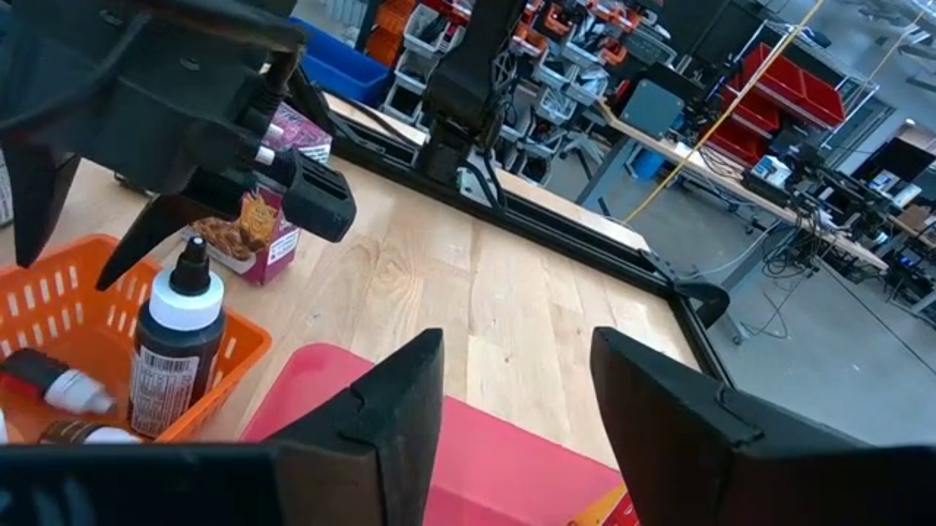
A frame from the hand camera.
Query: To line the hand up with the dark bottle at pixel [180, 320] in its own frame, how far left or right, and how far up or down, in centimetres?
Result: You'd move 13 cm left and 4 cm down.
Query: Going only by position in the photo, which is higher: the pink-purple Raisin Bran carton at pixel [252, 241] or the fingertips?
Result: In the photo, the pink-purple Raisin Bran carton at pixel [252, 241] appears higher than the fingertips.
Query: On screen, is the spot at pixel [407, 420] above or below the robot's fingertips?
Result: In the shot, the spot at pixel [407, 420] is below the robot's fingertips.
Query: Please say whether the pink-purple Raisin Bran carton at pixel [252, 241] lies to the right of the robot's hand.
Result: no
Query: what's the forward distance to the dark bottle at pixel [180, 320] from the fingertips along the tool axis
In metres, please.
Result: Close to 0.08 m.
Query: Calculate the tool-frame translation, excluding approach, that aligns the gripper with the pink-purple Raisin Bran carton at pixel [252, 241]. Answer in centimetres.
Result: It's 16 cm left and 4 cm down.
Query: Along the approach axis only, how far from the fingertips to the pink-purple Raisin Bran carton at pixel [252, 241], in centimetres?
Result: Still 21 cm.
